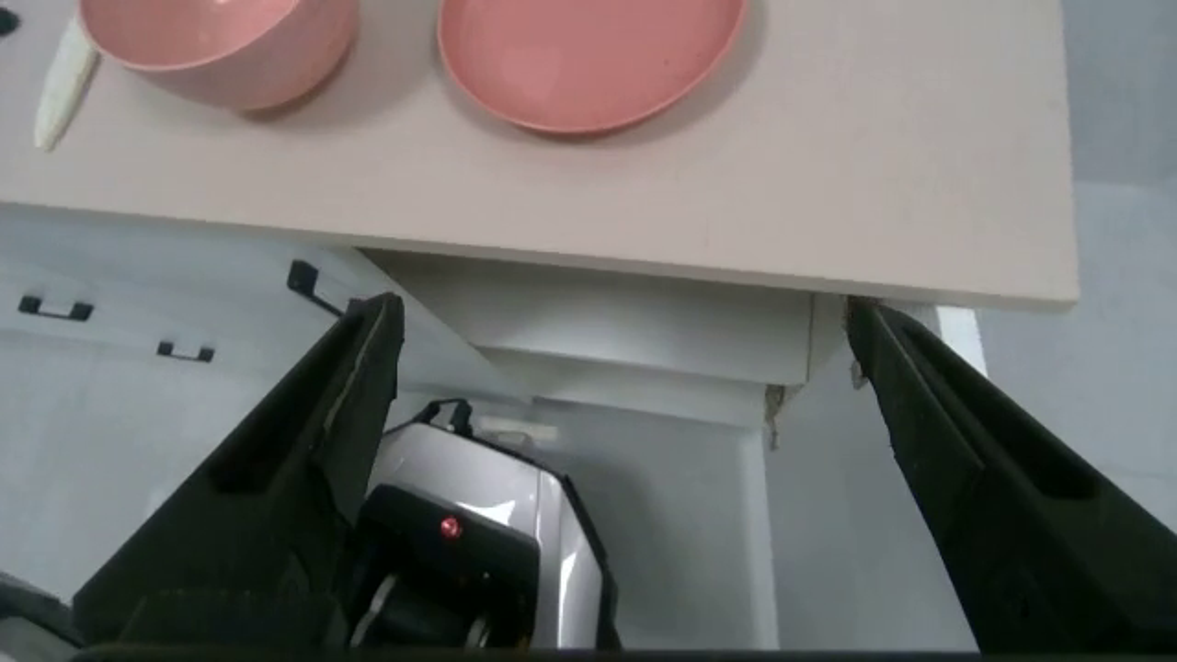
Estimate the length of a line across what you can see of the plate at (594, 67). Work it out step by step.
Actual size ≈ 15.5 cm
Opposite edges: (447, 67), (714, 67)
Size in pixels = 714 − 447 = 267 px
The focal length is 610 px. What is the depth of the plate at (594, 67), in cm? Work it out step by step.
Distance from the camera = focal length × actual size ÷ size in pixels = 610 × 15.5 ÷ 267 = 35.4 cm
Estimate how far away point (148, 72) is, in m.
0.306
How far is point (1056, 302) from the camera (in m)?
0.300
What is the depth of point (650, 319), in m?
0.714
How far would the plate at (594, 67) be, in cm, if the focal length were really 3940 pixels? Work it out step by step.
Distance from the camera = focal length × actual size ÷ size in pixels = 3940 × 15.5 ÷ 267 = 228.7 cm
